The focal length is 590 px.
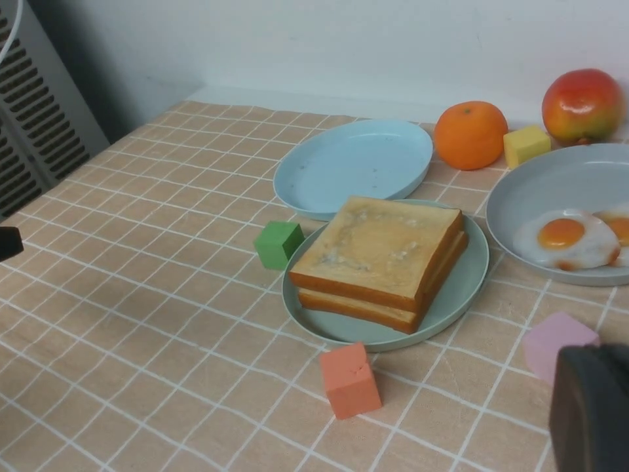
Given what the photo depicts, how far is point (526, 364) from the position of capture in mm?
418

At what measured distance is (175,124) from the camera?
3.090 feet

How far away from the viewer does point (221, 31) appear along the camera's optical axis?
910 millimetres

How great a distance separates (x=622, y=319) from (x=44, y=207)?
2.420 ft

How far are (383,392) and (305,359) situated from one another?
0.077m

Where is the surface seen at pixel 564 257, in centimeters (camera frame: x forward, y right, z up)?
(47.1, 20.3, -1.7)

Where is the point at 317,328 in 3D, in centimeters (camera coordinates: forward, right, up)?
(50.3, 0.3, -7.9)

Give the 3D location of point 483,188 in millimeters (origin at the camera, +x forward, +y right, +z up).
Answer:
(596, 172, 49)

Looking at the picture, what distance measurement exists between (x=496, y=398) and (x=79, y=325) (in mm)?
418

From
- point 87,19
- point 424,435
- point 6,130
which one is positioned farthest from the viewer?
point 87,19

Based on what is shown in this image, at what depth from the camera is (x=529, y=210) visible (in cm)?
54.4

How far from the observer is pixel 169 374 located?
0.521m

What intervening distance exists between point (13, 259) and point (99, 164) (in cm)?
20.8

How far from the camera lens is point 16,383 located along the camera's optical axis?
1.875 ft

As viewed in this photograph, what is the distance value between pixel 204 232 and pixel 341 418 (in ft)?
1.055

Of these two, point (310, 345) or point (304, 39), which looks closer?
point (310, 345)

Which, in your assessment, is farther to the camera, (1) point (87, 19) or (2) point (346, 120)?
(1) point (87, 19)

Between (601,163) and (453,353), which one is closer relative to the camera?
(453,353)

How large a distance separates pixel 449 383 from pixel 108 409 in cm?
28.5

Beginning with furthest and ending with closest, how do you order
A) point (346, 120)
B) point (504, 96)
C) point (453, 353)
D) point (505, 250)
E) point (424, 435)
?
point (346, 120) → point (504, 96) → point (505, 250) → point (453, 353) → point (424, 435)

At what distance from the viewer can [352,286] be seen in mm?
475

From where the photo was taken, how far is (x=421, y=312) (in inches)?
18.43

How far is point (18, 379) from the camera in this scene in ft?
1.883
